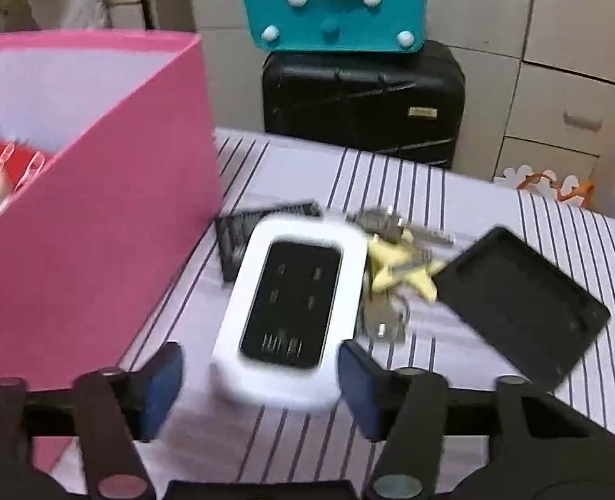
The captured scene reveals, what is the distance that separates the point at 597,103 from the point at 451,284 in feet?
3.021

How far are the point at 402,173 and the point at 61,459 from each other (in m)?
0.269

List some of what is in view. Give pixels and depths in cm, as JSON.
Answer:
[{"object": "white multi-port charger", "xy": [291, 308], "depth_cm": 21.6}, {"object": "yellow star", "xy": [397, 268], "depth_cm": 23.9}, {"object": "pink box", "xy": [47, 252], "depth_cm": 14.4}, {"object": "black suitcase", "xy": [363, 102], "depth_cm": 75.9}, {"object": "black comb", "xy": [247, 230], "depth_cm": 26.5}, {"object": "black flat case", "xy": [522, 302], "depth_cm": 22.8}]

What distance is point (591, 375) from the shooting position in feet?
0.685

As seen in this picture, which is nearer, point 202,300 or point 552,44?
point 202,300

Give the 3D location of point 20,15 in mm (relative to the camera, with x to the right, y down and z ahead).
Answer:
(-797, -675, 1018)

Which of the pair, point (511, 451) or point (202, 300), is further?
point (202, 300)

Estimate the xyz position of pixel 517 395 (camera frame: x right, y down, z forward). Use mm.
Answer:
(42, 29, 83)

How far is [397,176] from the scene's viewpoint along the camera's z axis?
31.6 cm

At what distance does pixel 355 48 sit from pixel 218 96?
43.3 cm

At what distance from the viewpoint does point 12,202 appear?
4.84 inches

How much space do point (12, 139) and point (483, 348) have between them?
35.2 centimetres

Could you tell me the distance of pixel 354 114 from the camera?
775 millimetres

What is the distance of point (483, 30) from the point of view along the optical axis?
2.718 feet

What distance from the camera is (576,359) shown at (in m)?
0.199

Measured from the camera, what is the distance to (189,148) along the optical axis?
22.3 centimetres

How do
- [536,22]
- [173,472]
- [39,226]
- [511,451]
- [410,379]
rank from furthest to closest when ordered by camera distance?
[536,22] > [173,472] > [39,226] > [410,379] > [511,451]

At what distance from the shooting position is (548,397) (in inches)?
3.22
